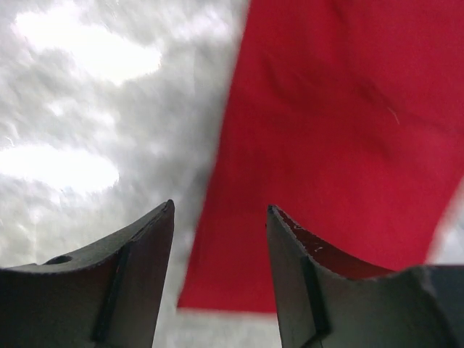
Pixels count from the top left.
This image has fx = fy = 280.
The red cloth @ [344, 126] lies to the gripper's right.
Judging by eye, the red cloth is 9.2 in from the camera.
